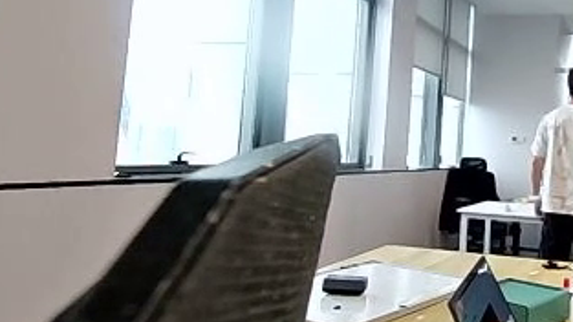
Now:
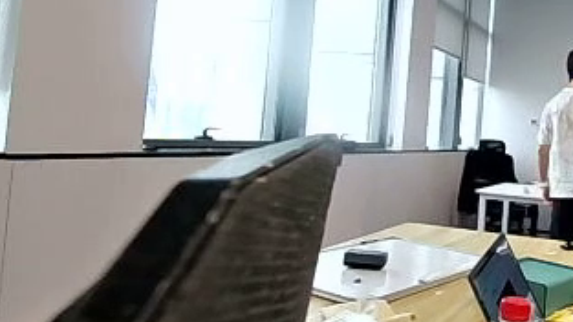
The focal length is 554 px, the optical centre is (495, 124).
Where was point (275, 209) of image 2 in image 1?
on the gripper
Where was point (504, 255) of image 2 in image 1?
[485, 277]
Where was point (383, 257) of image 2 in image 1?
[363, 281]
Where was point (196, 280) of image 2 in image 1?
on the gripper
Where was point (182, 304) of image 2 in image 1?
on the gripper
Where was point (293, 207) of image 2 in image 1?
on the gripper
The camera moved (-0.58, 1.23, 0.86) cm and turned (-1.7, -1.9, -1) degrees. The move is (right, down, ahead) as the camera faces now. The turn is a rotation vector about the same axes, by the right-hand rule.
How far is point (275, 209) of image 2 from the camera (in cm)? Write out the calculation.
Match in image 1: it moves with the camera, so can't triangulate
Estimated depth: about 7.8 cm
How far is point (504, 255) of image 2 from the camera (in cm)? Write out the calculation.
Match in image 1: (485, 277)
Lens distortion: small
Without the rotation = (485, 277) rotated by (1.7, 1.9, 1) degrees = (501, 259)
Parallax in y = 259 - 255 = 4 px, too small to triangulate
Estimated depth: about 93.4 cm
